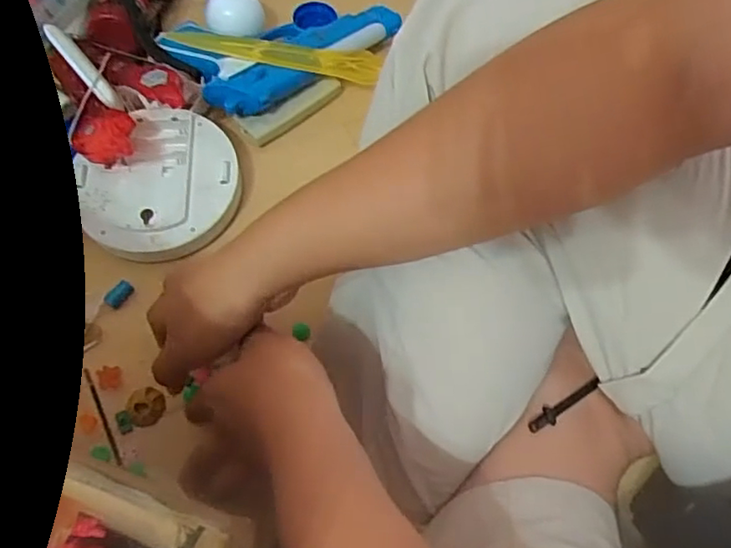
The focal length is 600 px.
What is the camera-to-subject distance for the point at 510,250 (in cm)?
32.9

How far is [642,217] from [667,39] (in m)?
0.102

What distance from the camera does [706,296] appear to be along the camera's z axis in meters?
0.310

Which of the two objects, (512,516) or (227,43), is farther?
(227,43)

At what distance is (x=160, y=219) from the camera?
47.3 cm

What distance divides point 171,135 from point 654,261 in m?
0.386

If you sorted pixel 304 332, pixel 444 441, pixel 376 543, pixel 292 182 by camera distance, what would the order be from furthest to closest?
pixel 292 182
pixel 304 332
pixel 444 441
pixel 376 543

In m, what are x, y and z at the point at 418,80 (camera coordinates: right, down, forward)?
(0.030, -0.110, 0.338)

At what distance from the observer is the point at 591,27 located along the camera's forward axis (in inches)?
10.44

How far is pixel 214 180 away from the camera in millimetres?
493

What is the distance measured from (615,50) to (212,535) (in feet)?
0.779

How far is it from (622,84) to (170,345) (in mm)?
272

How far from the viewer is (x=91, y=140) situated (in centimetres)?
46.7

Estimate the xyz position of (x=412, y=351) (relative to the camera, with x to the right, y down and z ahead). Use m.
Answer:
(0.026, 0.044, 0.337)

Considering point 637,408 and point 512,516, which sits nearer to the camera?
point 512,516

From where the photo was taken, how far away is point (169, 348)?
351mm

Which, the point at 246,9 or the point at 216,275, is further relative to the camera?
the point at 246,9

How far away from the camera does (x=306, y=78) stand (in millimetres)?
535

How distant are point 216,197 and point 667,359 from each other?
0.347 m

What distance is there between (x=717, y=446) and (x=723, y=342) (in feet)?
0.204

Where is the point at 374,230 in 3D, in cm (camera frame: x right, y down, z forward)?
(0.5, -2.2, 29.9)

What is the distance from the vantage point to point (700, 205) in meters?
0.312

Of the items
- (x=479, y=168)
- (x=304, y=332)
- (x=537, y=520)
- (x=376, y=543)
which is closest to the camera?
(x=376, y=543)
